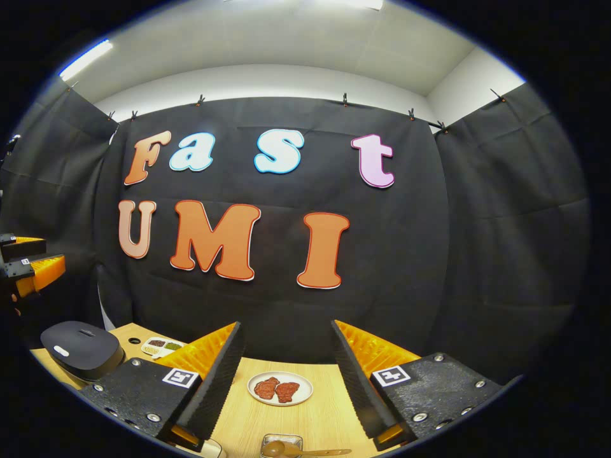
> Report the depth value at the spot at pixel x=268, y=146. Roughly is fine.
30 in
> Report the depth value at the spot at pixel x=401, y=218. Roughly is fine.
30 in
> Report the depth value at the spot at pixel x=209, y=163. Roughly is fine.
29 in
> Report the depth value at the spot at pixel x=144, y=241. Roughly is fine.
27 in
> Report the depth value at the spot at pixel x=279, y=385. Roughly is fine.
18 in
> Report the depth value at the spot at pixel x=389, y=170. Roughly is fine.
31 in
